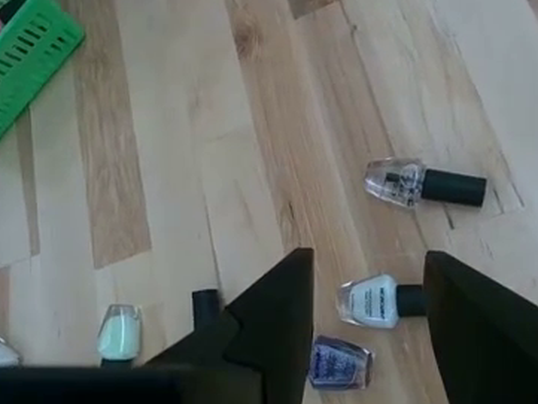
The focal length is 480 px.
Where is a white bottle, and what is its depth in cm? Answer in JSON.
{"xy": [374, 300], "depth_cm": 24.2}
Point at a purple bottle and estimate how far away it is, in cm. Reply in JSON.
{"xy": [339, 361], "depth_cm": 24.2}
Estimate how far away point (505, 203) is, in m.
0.247
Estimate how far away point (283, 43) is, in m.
0.314
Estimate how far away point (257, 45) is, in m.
0.321
